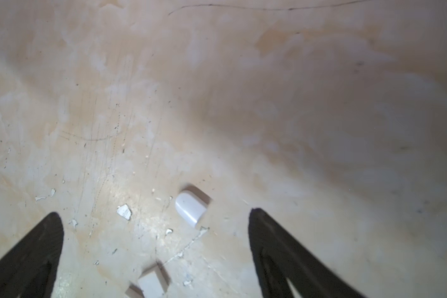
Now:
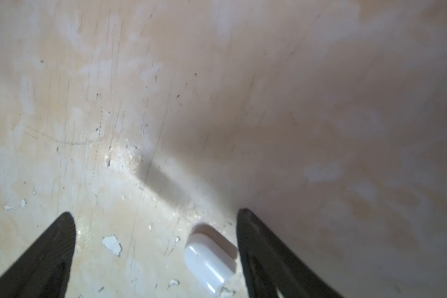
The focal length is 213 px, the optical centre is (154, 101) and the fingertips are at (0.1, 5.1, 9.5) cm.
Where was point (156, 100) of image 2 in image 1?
[155, 105]
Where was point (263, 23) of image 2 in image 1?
[214, 59]
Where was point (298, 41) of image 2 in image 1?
[232, 68]
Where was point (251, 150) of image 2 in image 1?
[213, 131]
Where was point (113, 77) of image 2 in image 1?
[127, 92]
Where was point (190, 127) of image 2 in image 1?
[177, 120]
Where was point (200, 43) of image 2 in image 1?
[181, 70]
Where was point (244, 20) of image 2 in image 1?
[205, 57]
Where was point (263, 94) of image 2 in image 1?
[217, 97]
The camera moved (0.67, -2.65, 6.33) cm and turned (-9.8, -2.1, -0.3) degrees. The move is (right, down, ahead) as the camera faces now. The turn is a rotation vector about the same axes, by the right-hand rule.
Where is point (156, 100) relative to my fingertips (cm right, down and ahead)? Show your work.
In image 1: (155, 105)
Lens distortion: small
Corrected for the turn = (155, 105) rotated by (9.8, 2.1, 0.3) degrees = (163, 68)
Disparity in y = 68 - 100 = -32 px
Pixels from centre = 68 - 101 = -33 px
Depth = (focal length * move down - pixels from centre * move ahead) / disparity = (213 * (-2.65) - (-33) * 6.33) / (-32) = (-564.45 - (-208.89)) / (-32) = -355.56 / (-32) = 11.1 cm
Right of the camera = (x - centre x) * depth / focal length = (156 - 154) * 11.1 / 213 = 0.1 cm
Down from the camera = (y - centre y) * depth / focal length = (100 - 101) * 11.1 / 213 = -0.1 cm
Offset = (right, down, depth) - fingertips = (0.1, -0.1, 11.1) - (0.1, 5.1, 9.5) = (0.0, -5.2, 1.6) cm
Would closing now pinch that exact spot? no
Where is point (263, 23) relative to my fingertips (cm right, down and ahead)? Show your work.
In image 1: (214, 59)
Lens distortion: small
Corrected for the turn = (214, 59) rotated by (9.8, 2.1, 0.3) degrees = (226, 19)
Disparity in x = 226 - 263 = -37 px
Pixels from centre = 226 - 154 = 72 px
Depth = (focal length * move right - pixels from centre * move ahead) / disparity = (213 * 0.67 - 72 * 6.33) / (-37) = (142.71 - 455.76) / (-37) = -313.05 / (-37) = 8.5 cm
Right of the camera ~ 4.3 cm
Down from the camera ~ -2.9 cm
Offset = (right, down, depth) - fingertips = (4.3, -2.9, 8.5) - (0.1, 5.1, 9.5) = (4.2, -8.0, -1.0) cm
Would closing now pinch that exact spot? no
